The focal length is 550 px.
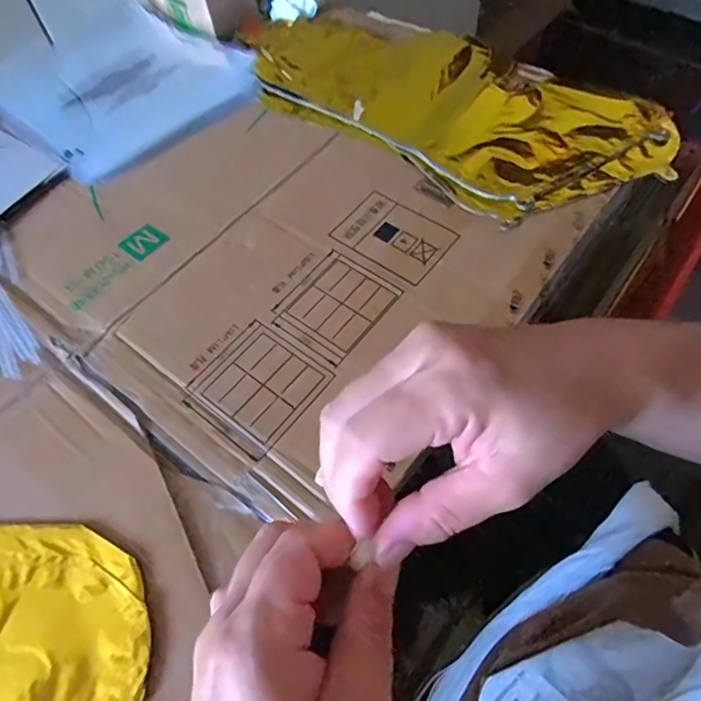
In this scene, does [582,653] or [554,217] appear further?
[554,217]

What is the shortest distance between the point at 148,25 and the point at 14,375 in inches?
19.29

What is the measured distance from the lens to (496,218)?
46.1 centimetres

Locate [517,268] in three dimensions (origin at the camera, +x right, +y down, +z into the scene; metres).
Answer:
(0.131, -0.065, 0.429)

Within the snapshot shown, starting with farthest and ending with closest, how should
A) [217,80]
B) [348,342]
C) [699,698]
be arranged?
[217,80] > [348,342] > [699,698]

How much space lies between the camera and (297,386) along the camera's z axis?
15.38 inches

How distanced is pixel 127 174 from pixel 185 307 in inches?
7.21

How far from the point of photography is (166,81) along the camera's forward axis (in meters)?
0.610

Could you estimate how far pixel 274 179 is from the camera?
1.649ft

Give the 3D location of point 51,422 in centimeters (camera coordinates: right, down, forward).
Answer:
(-20.9, 5.0, 38.4)

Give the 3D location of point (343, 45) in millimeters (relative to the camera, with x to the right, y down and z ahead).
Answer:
(-7, -341, 606)

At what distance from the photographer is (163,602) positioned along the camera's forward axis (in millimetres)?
316

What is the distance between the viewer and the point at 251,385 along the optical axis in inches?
15.45

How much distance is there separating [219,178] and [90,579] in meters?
0.354

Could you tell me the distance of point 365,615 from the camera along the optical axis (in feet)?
0.650

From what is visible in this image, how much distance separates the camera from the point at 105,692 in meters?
0.291

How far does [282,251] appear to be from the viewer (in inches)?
18.00

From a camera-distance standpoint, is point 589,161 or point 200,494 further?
point 589,161

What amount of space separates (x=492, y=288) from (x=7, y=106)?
1.850ft

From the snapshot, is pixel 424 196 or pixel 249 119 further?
pixel 249 119

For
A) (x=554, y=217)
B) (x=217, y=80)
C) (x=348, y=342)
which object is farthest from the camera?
(x=217, y=80)

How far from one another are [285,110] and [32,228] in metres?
0.266

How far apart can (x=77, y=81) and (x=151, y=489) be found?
1.654 feet
